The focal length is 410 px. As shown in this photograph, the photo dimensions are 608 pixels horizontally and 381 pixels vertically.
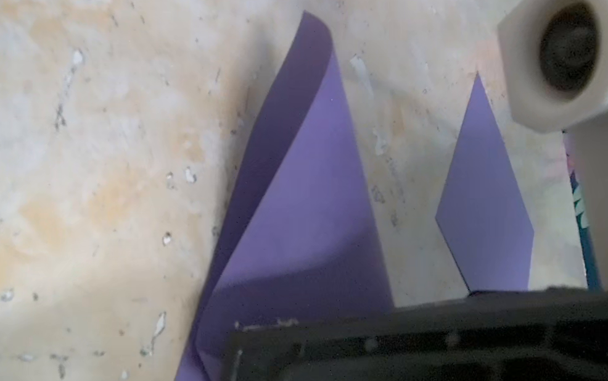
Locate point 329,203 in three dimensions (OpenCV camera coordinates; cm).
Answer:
(0.6, 0.4, 12.2)

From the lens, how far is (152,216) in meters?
0.094

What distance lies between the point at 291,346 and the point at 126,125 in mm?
61

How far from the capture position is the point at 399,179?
20.5 cm

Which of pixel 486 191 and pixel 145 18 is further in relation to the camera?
pixel 486 191

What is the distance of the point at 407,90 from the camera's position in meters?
0.226

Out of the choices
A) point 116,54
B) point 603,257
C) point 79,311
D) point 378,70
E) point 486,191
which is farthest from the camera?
point 486,191

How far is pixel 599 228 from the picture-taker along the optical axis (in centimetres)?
12.7

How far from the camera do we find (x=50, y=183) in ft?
0.250

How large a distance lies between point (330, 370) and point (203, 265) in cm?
4.1

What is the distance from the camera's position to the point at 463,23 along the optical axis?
1.009 ft

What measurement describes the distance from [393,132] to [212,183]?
0.378ft

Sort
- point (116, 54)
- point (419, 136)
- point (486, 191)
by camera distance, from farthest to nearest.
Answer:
point (486, 191) → point (419, 136) → point (116, 54)

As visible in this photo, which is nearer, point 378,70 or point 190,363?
point 190,363

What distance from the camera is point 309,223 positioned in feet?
0.386

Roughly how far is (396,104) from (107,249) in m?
0.162

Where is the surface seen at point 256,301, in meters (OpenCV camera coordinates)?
(-0.013, 0.027, 0.106)

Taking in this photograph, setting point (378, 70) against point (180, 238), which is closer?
point (180, 238)

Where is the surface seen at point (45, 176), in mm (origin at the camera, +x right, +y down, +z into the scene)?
(-53, -3, 76)

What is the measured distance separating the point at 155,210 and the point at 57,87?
0.033m

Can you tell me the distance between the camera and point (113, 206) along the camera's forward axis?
0.086 m

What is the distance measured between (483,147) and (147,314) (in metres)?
0.259

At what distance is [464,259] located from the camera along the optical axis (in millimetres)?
249
